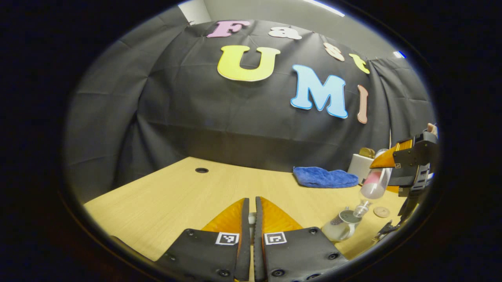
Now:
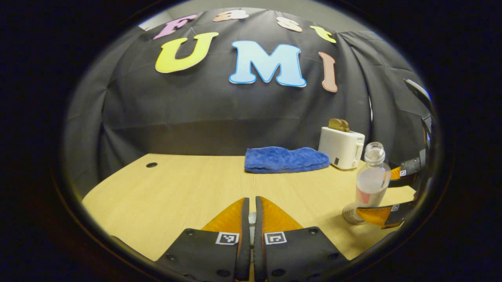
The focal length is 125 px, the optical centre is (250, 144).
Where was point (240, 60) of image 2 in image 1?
[300, 85]
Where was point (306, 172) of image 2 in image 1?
[343, 189]
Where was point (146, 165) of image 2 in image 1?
[195, 169]
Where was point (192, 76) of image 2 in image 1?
[255, 90]
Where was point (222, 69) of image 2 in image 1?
[283, 89]
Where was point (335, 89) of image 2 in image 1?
[365, 121]
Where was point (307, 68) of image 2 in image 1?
[349, 101]
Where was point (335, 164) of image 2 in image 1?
[361, 184]
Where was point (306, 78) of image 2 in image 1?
[347, 111]
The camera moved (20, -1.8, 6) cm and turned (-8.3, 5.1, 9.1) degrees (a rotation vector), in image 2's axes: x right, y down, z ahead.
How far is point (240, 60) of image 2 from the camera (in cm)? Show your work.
Match in image 1: (300, 85)
Lens distortion: too large to triangulate
Depth by eye ≈ 46.6 cm
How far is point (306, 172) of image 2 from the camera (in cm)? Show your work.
Match in image 1: (343, 189)
Lens distortion: too large to triangulate
Depth by eye ≈ 41.7 cm
